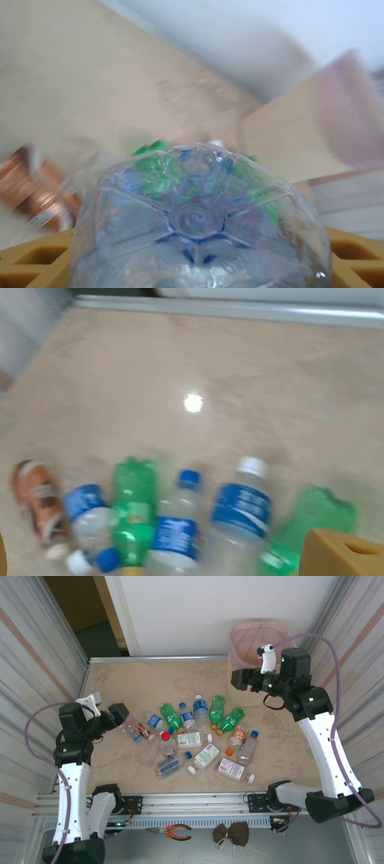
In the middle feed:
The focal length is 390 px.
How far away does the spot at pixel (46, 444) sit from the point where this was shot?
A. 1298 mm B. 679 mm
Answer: B.
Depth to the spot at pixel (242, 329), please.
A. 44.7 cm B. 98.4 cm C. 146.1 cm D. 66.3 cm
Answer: D.
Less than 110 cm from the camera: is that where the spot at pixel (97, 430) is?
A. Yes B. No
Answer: A.
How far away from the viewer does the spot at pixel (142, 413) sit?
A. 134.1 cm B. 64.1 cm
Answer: B.
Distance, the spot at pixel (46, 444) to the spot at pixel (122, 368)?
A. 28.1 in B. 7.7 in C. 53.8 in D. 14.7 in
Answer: B.
